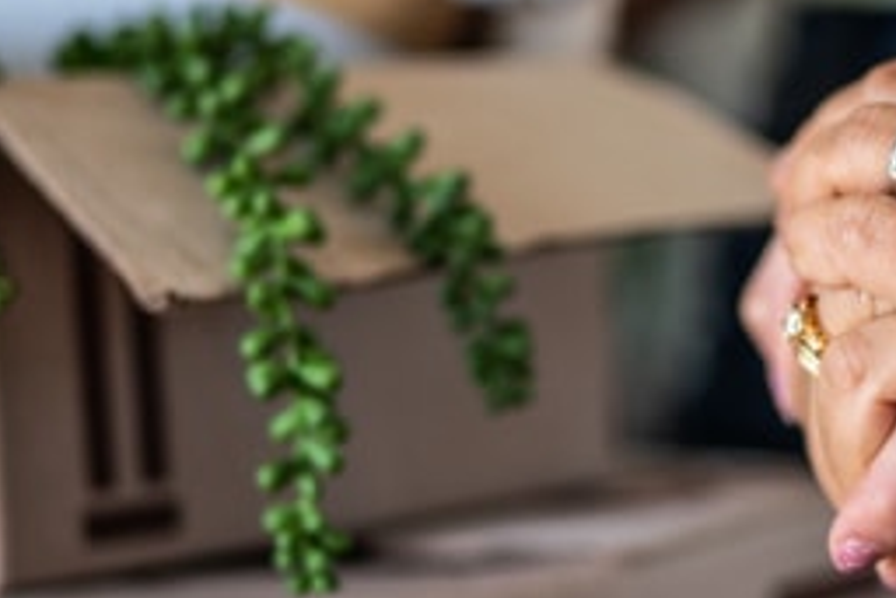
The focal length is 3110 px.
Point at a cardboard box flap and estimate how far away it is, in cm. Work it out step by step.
Position in the image: (467, 120)
Edge pixels: (33, 176), (761, 148)
Apparent size = √((761 − 33)² + (176 − 148)²) = 729 px
Real size ≈ 25.9 cm
Depth = focal length × real size ÷ apparent size = 3110 × 25.9 ÷ 729 = 110.5 cm
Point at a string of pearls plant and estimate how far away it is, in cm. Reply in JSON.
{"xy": [260, 187], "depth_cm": 99.8}
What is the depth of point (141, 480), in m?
1.070
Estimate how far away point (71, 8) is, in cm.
115.5
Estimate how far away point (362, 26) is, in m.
1.212
